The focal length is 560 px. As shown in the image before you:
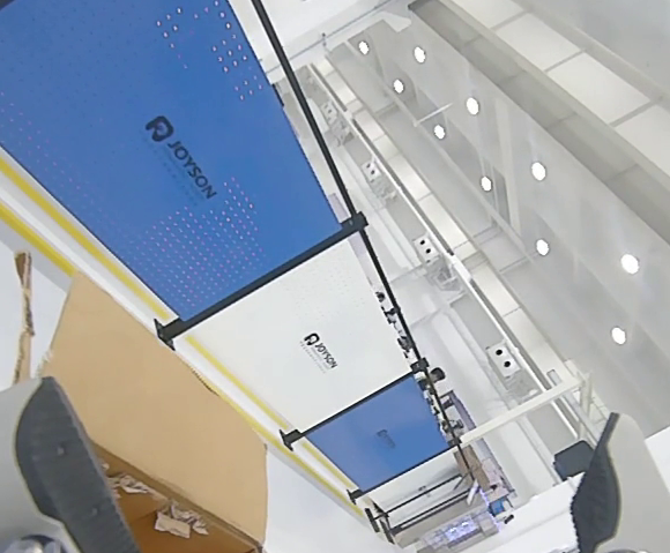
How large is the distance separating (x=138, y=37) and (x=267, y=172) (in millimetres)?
690

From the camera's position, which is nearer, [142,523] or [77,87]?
[142,523]

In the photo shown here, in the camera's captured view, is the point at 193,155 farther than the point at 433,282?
No

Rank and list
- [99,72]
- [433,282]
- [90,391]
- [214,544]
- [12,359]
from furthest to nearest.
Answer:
1. [433,282]
2. [99,72]
3. [12,359]
4. [214,544]
5. [90,391]

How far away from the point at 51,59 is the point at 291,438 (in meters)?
2.679

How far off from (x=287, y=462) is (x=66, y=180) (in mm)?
2402

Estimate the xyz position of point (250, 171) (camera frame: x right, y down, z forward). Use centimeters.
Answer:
(-34.7, -42.3, 240.4)

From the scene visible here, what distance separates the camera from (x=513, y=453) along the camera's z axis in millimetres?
8072

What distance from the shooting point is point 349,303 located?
10.222 feet

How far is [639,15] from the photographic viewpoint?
8.325 m

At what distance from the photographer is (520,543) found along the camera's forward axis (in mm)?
6275

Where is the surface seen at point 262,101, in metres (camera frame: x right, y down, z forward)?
(-0.270, -0.647, 2.241)

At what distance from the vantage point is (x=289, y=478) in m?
3.584

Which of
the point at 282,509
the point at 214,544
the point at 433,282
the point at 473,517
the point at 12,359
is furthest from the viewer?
the point at 433,282

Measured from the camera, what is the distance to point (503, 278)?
955.5cm

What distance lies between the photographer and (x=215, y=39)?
6.740 ft

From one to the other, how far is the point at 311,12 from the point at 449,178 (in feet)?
12.702

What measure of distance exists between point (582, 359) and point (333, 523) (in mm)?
6108

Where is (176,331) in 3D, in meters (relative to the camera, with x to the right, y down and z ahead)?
(-0.793, 0.275, 2.773)

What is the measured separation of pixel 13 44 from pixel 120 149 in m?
0.454

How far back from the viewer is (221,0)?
198.6 cm

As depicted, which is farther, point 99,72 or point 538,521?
point 538,521

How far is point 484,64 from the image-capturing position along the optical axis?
10111mm
